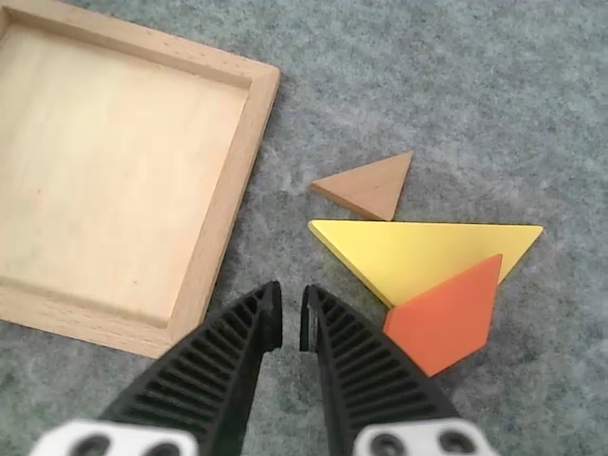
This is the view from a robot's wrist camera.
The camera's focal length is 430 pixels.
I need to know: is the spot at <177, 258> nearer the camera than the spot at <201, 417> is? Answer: no
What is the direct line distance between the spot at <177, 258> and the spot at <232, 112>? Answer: 6.5 centimeters
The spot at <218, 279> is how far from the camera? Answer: 15.9 centimeters
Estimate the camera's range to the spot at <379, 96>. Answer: 19.4 centimeters
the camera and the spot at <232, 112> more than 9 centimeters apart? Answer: yes
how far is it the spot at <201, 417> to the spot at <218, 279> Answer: 8.0 centimeters
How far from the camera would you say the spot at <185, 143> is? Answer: 17.0 centimeters
